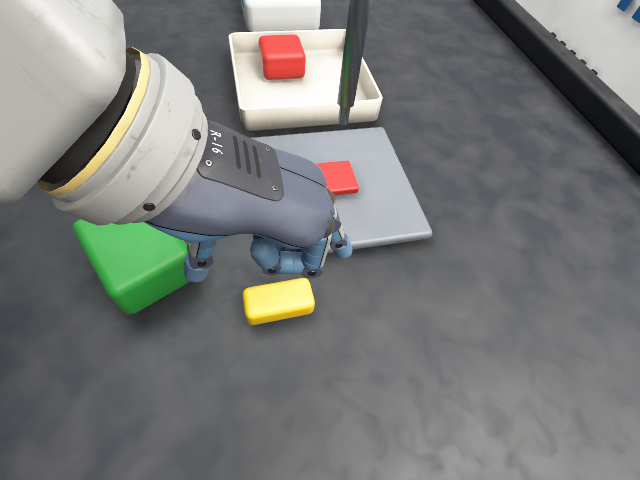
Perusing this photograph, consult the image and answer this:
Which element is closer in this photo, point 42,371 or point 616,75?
point 42,371

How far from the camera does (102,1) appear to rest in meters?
0.114

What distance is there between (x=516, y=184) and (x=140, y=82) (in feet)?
1.454

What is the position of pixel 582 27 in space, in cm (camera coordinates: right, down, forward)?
(117.3, -94.9, 166.0)

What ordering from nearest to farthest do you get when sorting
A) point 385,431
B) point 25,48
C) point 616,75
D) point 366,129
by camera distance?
point 25,48, point 385,431, point 366,129, point 616,75

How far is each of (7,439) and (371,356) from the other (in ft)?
0.896

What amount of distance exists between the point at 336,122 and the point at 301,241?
0.342 m

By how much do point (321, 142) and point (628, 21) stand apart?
5.777ft

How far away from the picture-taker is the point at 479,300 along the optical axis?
1.160 ft

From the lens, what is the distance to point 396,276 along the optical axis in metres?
0.362

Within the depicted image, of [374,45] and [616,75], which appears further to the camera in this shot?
[616,75]

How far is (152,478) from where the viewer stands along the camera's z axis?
25.6 cm

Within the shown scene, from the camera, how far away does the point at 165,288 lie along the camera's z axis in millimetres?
319

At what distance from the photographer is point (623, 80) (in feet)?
4.977

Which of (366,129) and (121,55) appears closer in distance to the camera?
(121,55)

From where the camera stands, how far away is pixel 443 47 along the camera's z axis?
0.623 metres

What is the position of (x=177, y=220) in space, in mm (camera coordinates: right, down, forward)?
(-55, -7, 142)

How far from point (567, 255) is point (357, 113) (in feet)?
0.951

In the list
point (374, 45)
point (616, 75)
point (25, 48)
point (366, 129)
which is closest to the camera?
point (25, 48)

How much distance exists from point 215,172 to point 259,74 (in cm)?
44.6

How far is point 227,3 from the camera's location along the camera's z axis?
65.6 cm

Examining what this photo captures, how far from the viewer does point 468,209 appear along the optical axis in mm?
419

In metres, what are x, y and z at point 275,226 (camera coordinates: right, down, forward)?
(-0.020, -0.006, 0.165)
